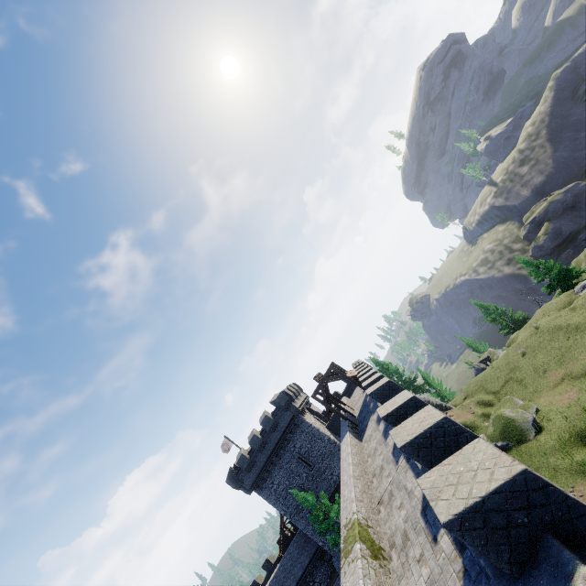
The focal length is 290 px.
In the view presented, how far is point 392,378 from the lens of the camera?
140ft

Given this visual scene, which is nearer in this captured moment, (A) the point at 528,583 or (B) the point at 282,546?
(A) the point at 528,583

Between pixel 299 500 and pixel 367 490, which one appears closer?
pixel 367 490

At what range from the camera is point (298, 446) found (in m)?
33.4

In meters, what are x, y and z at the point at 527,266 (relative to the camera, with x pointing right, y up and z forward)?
(30.91, 3.43, 38.56)

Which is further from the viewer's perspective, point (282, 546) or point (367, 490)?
point (282, 546)

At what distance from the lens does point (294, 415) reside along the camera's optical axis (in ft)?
111

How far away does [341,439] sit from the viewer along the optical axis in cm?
2036

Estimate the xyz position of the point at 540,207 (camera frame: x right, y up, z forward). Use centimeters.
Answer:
(6187, 2138, 7319)

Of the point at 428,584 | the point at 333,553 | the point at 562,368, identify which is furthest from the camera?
the point at 333,553

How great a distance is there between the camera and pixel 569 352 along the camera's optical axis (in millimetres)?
25328

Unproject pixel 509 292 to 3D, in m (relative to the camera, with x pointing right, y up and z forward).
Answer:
(58.89, 0.12, 79.69)

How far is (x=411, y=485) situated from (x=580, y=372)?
22706 mm

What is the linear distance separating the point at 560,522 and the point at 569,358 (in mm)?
29476

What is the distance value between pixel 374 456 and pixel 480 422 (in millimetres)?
19422

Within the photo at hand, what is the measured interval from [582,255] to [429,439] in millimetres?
66251

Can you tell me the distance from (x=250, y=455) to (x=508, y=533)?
3454 centimetres

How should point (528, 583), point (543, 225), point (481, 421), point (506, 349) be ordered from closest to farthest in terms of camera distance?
point (528, 583)
point (481, 421)
point (506, 349)
point (543, 225)

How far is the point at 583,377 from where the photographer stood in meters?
22.4

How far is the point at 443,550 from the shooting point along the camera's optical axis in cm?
672

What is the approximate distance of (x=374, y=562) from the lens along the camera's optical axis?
8164 mm

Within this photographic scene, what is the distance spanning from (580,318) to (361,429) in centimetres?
2252

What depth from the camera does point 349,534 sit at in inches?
376
